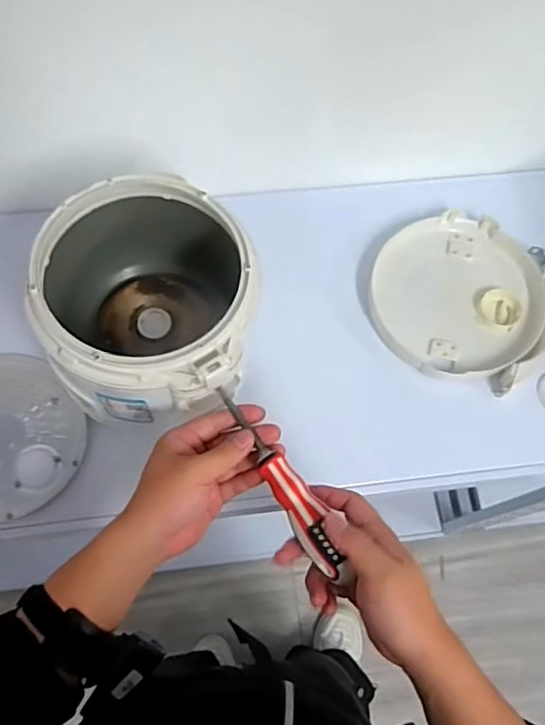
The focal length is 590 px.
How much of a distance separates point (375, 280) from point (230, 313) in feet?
0.945

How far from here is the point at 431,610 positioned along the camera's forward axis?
40.6 centimetres

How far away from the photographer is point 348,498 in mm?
465

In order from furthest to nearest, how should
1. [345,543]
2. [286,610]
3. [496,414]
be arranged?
[286,610], [496,414], [345,543]

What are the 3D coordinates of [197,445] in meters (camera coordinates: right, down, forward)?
(-0.063, 0.069, 0.482)

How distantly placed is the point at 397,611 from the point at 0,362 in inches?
20.02

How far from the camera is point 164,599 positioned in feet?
4.877

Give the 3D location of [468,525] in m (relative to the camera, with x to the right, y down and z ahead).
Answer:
(0.477, 0.398, 1.430)

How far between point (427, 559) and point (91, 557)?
129.7 centimetres

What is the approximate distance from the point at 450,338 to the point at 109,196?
16.43 inches

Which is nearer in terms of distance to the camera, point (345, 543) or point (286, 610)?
point (345, 543)

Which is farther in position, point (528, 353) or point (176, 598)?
point (176, 598)

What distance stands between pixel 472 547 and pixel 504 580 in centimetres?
12.1

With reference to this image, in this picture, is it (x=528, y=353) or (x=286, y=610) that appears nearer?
(x=528, y=353)

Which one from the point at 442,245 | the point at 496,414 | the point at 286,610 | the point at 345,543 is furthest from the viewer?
the point at 286,610

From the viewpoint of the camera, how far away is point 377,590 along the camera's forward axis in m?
0.395

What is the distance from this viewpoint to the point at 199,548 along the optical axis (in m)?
1.506

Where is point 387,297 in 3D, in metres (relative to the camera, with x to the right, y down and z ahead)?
(0.137, -0.077, 0.721)

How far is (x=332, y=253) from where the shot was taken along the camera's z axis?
790 millimetres

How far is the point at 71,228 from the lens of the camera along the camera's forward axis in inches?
21.18

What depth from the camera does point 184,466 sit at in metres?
0.444

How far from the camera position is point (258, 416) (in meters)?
0.489

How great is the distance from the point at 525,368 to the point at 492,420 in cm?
6.7
